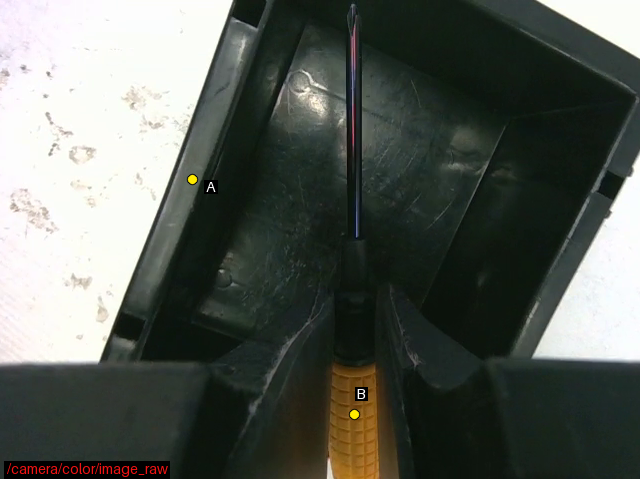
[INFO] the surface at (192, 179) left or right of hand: left
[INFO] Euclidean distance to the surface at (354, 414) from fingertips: 4.1 cm
